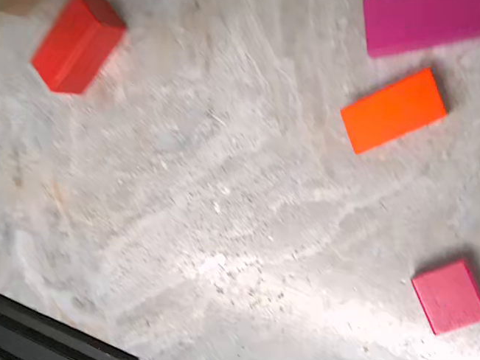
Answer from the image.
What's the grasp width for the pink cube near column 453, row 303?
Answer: Approximately 2.9 cm
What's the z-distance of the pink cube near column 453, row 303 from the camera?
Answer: Approximately 25.9 cm
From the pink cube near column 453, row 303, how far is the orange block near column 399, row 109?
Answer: Approximately 9.9 cm
